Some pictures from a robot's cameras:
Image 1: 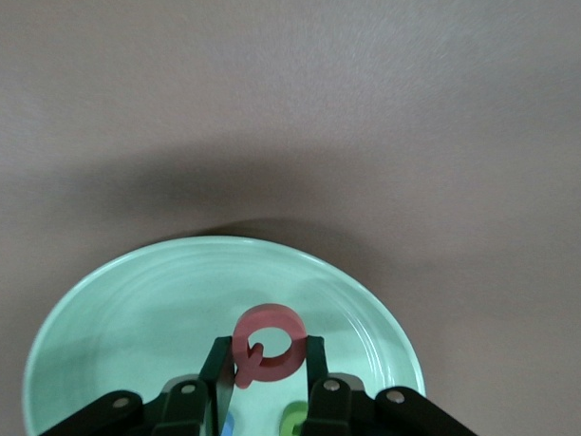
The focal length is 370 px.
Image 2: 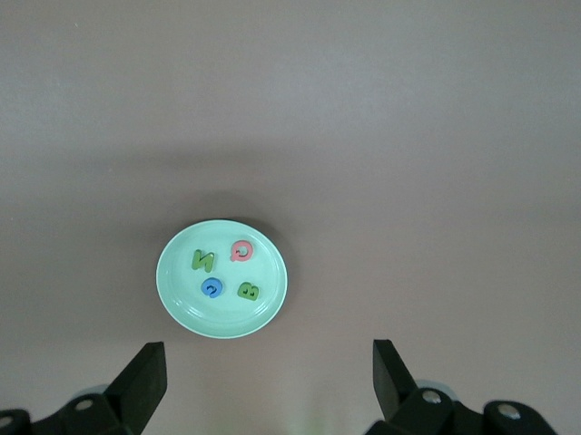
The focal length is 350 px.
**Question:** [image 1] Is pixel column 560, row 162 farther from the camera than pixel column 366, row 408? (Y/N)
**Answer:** Y

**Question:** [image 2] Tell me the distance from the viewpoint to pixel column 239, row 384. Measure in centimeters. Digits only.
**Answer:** 61.5

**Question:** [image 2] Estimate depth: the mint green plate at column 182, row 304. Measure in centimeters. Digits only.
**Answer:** 55.7

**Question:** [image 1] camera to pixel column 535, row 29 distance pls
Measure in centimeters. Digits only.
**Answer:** 16.0

